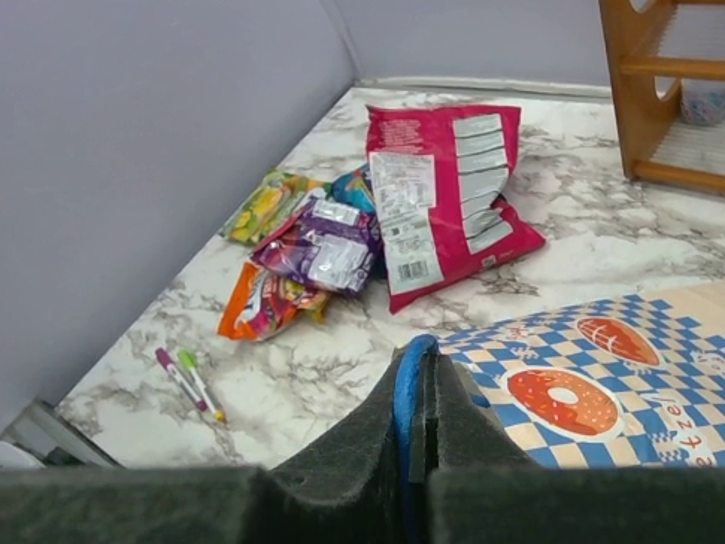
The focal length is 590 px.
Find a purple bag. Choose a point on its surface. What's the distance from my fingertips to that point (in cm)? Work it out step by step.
Where the fingertips would meet: at (420, 362), depth ~ 14.9 cm
Purple bag: at (327, 251), depth ~ 70.0 cm
Ahead = object depth - fingertip depth = 70.0 - 14.9 = 55.1 cm
Right of the fingertips ~ -13.6 cm
Down from the fingertips ~ -6.5 cm
Total distance = sqrt(ahead**2 + right**2 + down**2) = sqrt(55.1**2 + (-13.6)**2 + (-6.5)**2) = 57.1 cm
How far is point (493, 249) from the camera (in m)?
0.644
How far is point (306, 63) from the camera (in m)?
1.008
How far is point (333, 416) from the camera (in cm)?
62.3
